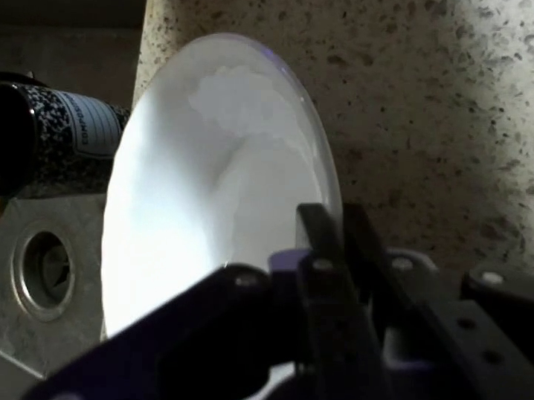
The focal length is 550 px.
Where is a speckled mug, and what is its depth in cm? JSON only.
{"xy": [44, 131], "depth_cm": 37.6}
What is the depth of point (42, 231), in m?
0.613
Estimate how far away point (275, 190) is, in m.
0.217
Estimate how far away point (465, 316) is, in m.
0.100
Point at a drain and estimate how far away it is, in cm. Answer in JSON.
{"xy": [44, 274], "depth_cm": 64.6}
